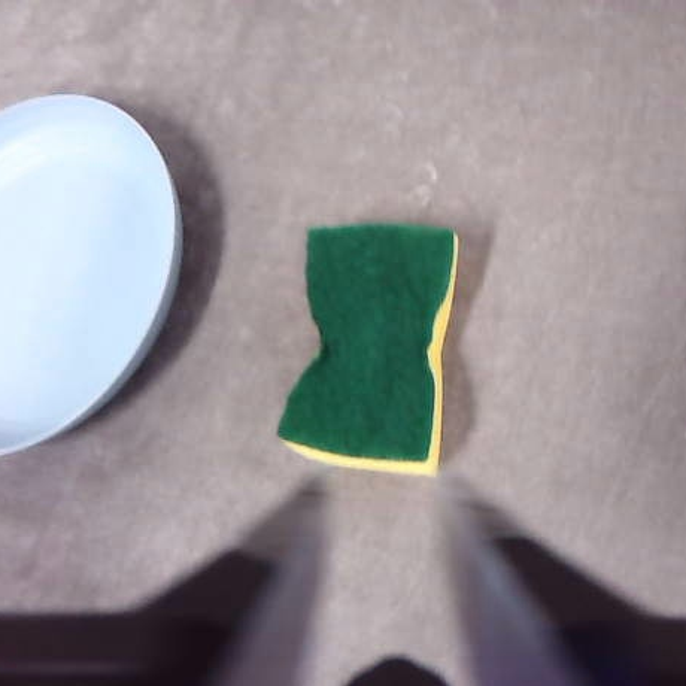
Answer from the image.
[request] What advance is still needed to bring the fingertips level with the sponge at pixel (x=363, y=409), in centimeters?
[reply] 12.9 cm.
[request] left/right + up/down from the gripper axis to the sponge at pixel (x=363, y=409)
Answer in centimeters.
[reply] Left by 0.9 cm / down by 4.5 cm.
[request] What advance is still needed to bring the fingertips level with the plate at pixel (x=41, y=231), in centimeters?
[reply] 27.3 cm.
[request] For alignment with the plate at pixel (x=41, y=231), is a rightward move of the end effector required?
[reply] No.
